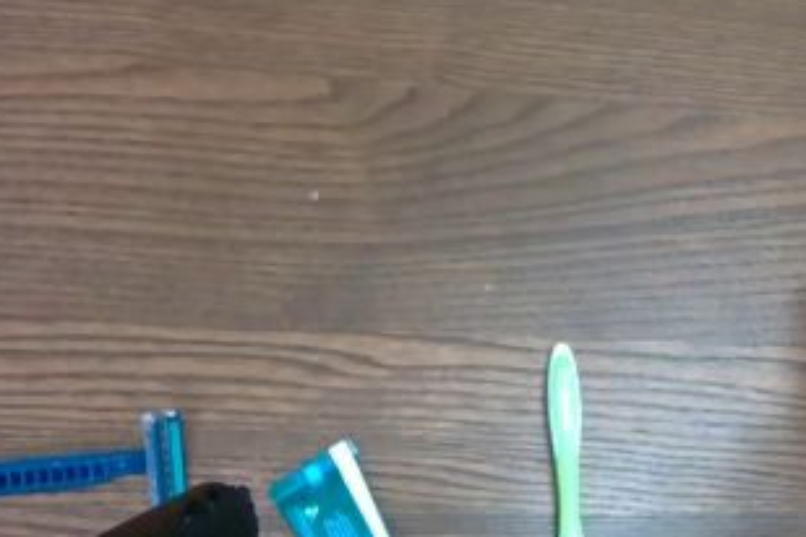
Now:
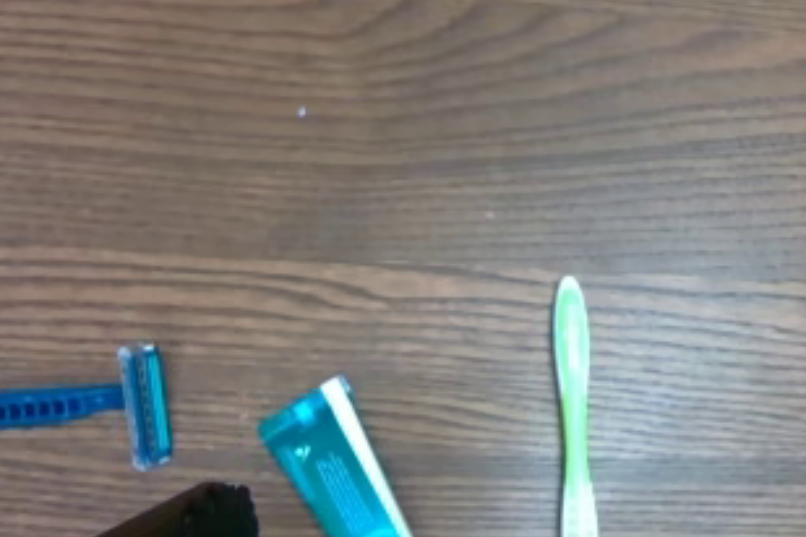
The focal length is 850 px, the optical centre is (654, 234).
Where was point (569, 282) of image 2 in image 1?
[562, 349]
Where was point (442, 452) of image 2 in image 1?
[443, 511]
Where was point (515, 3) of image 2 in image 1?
[510, 95]
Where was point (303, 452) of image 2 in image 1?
[312, 511]
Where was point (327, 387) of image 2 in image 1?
[335, 449]
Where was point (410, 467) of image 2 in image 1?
[413, 526]
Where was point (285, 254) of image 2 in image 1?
[298, 326]
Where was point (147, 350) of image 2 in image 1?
[169, 415]
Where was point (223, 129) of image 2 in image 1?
[242, 212]
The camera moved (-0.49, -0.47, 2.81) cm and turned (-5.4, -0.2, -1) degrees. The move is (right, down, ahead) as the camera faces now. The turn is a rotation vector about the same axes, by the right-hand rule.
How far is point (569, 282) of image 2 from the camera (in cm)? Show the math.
Match in image 1: (562, 349)
Lens distortion: small
With the camera's turn undone = (562, 349) rotated by (5.4, 0.2, 1) degrees = (564, 267)
Disparity in y = 267 - 282 = -15 px
Pixels from centre = 267 - 234 = 33 px
Depth = (focal length * move down - pixels from centre * move ahead) / disparity = (850 * (-0.47) - 33 * 2.81) / (-15) = (-399.5 - 92.73) / (-15) = -492.23 / (-15) = 32.8 cm
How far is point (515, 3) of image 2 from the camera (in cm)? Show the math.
Match in image 1: (510, 95)
Lens distortion: small
With the camera's turn undone = (510, 95) rotated by (5.4, 0.2, 1) degrees = (513, 9)
Disparity in y = 9 - 3 = 6 px, too small to triangulate
Depth ~ 37.3 cm
